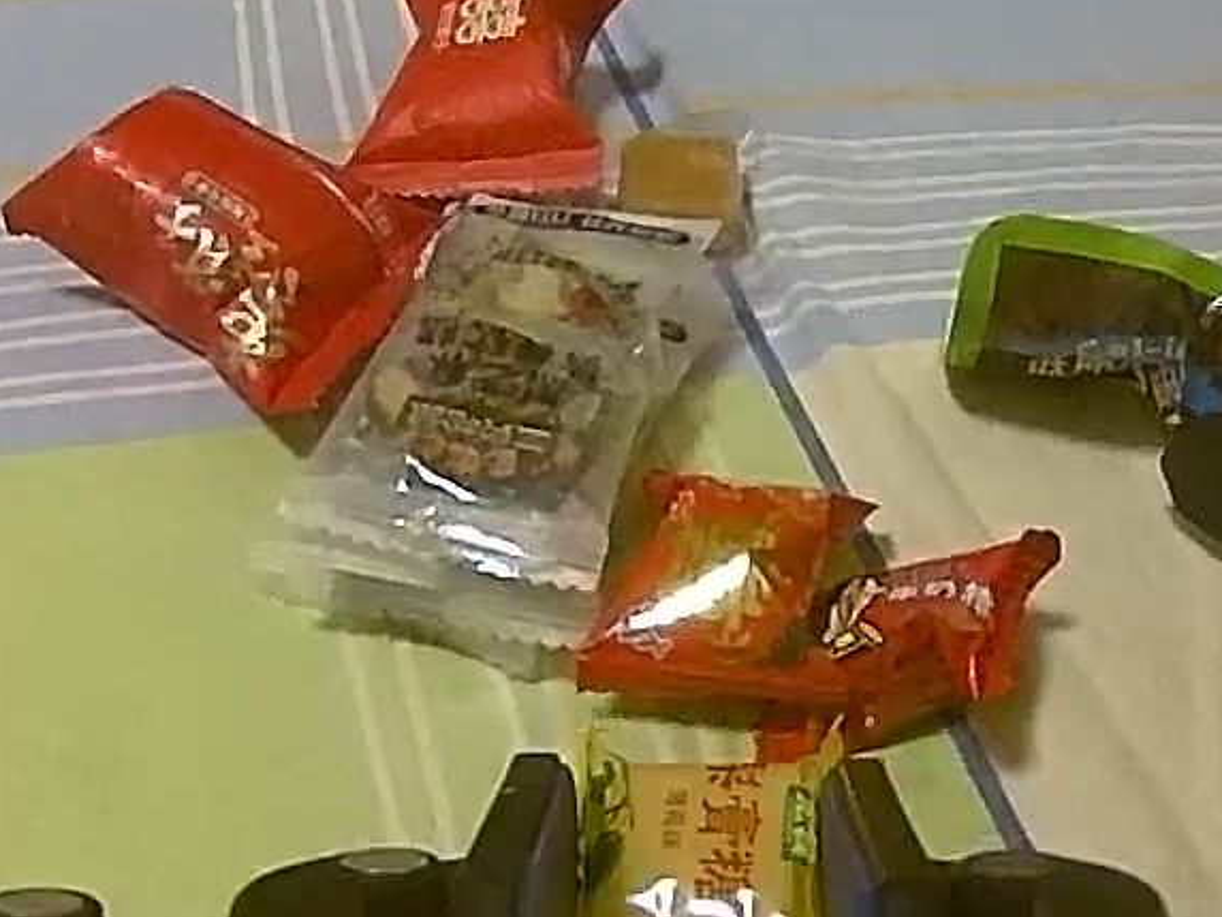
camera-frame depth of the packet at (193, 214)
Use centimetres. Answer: 23 centimeters
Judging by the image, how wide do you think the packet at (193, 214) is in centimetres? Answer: 3 centimeters
